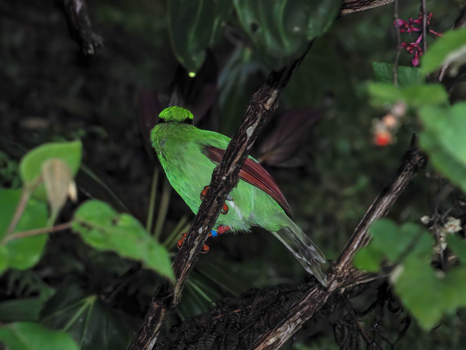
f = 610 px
<question>Length of the green leaf at pixel column 120, row 235 (longest side)?</question>
<answer>90 mm</answer>
<question>How far does the green leaf at pixel column 120, row 235 lie from the point of view of this shot?</question>
<answer>460 mm</answer>
